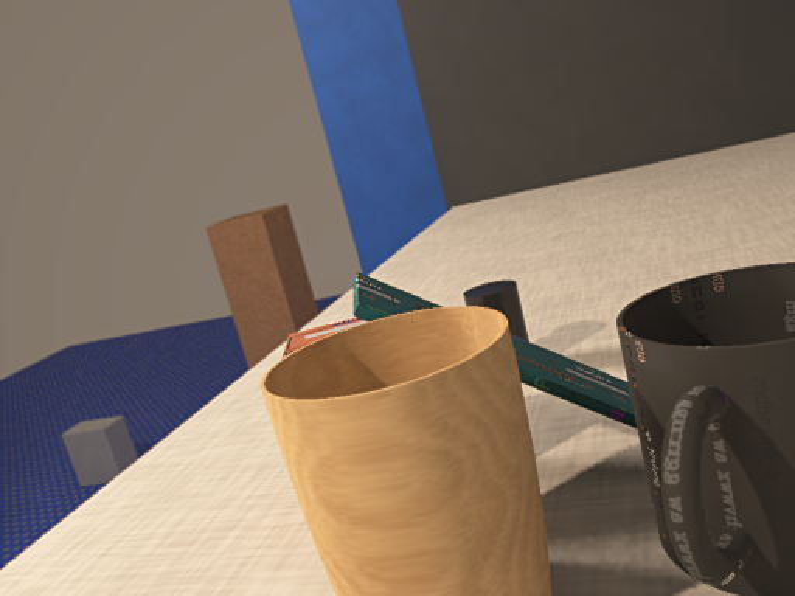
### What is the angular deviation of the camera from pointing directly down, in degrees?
78°

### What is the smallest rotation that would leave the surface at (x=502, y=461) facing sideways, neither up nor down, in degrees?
2°

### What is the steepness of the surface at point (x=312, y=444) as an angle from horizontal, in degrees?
89°

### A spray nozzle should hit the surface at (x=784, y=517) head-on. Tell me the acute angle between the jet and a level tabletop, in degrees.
0°

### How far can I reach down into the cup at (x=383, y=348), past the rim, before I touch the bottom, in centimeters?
9 centimeters

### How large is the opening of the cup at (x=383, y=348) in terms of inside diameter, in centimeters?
7 centimeters

